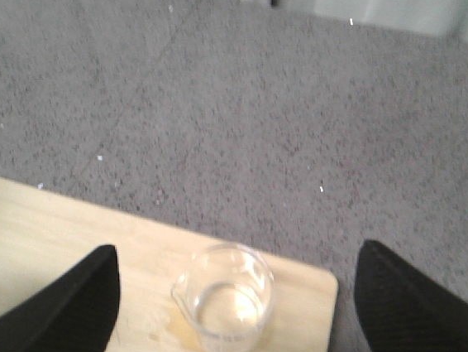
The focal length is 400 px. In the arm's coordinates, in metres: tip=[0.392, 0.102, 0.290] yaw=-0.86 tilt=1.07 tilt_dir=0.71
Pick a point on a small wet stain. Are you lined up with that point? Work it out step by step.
Small wet stain: at (183, 330)
Where the gripper would land if lowered vertically: below the image
Offset right in the image ~ -0.039 m
Offset up in the image ~ 0.031 m
Image right, in the arm's axes = (cos(yaw), sin(yaw)) = (cos(-0.86), sin(-0.86)) = (0.652, -0.758)
Image up, in the arm's axes = (-sin(yaw), cos(yaw)) = (0.758, 0.652)
Move = offset right * image right + offset up * image up = -0.039 * (0.652, -0.758) + 0.031 * (0.758, 0.652) = (-0.002, 0.050) m
Goal = tip + move = (0.392, 0.102) + (-0.002, 0.050) = (0.390, 0.152) m
Length of the move = sqrt((-0.002)**2 + 0.050**2) = 0.050 m
Lined up (within 0.02 m)? 0.050 >= 0.02, so no
